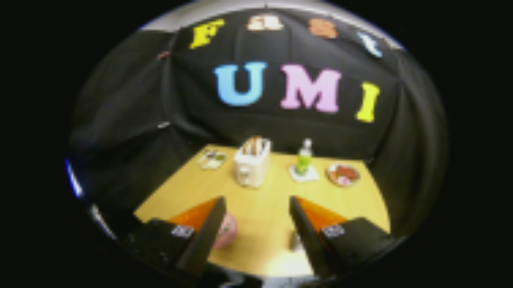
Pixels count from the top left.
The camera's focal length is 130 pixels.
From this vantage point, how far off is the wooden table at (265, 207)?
47.2 cm
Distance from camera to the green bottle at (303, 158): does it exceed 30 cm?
yes
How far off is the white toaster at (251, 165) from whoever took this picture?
51.2 cm
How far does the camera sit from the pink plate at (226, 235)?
33.9 cm
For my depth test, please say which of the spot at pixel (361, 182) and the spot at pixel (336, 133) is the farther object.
the spot at pixel (336, 133)
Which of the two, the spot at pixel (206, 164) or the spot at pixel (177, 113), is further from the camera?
the spot at pixel (177, 113)
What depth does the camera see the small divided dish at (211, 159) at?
78.1 cm
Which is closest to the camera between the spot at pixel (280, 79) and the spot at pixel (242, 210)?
the spot at pixel (242, 210)
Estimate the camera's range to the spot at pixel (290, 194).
53.7 cm
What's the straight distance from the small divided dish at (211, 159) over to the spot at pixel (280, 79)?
69.0 cm
